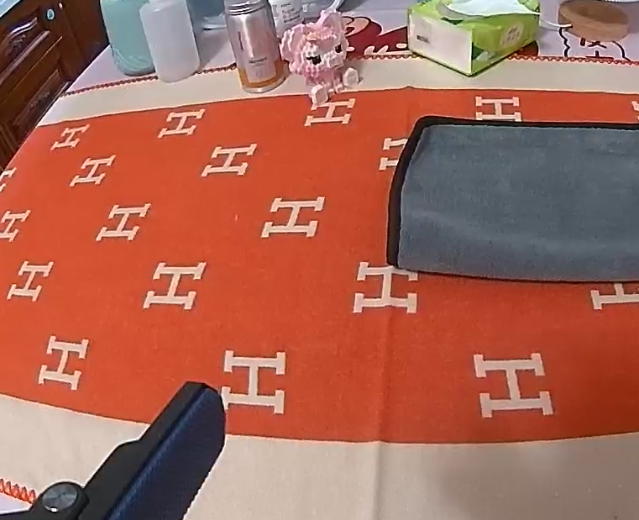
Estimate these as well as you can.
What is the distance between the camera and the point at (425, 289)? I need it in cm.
36.7 centimeters
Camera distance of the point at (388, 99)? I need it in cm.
52.2 centimeters
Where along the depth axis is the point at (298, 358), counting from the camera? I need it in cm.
35.2 centimeters
